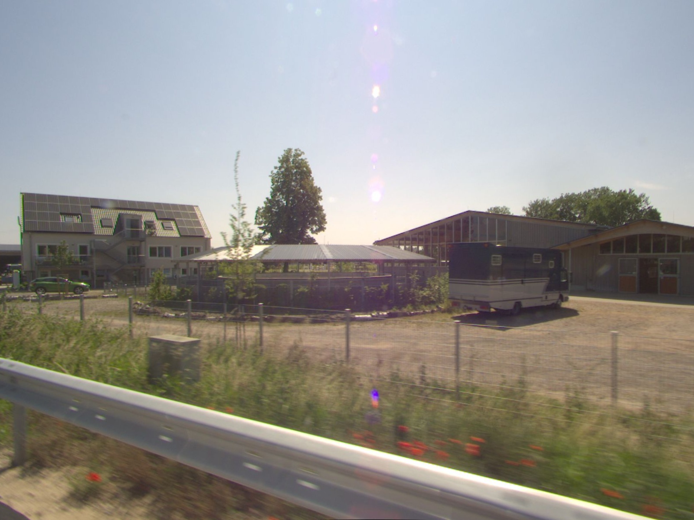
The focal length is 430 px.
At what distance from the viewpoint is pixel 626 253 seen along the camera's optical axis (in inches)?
1585

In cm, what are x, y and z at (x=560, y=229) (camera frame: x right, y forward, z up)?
(1908, 3705, 268)

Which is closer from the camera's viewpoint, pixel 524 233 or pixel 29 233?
pixel 524 233

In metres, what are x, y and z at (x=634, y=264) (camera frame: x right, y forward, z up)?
(22.62, 32.28, -0.30)

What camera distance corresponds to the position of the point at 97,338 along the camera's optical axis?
426 inches

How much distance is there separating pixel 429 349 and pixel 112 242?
48748 mm

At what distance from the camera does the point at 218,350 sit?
29.1 feet

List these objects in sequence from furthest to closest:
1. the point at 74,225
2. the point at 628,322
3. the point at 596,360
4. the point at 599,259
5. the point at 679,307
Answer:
the point at 74,225 > the point at 599,259 > the point at 679,307 > the point at 628,322 > the point at 596,360

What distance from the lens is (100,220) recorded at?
52.8m

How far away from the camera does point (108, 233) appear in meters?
51.5

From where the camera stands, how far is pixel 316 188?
1894 inches

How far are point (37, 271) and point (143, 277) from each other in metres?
10.2

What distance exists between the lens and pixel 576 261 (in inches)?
1415

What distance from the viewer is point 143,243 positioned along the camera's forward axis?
176 feet

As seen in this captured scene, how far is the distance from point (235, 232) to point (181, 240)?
48120 millimetres

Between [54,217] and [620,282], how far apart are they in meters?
57.8

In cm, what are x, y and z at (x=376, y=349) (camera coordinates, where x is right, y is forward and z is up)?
(101, 1403, -285)

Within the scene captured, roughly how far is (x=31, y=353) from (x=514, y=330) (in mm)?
16090

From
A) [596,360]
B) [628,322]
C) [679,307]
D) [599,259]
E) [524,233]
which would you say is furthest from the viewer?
[524,233]

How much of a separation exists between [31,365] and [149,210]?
54.4m

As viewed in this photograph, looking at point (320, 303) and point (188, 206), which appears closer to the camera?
point (320, 303)

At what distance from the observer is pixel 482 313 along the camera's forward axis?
23104 millimetres

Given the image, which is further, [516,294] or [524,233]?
[524,233]
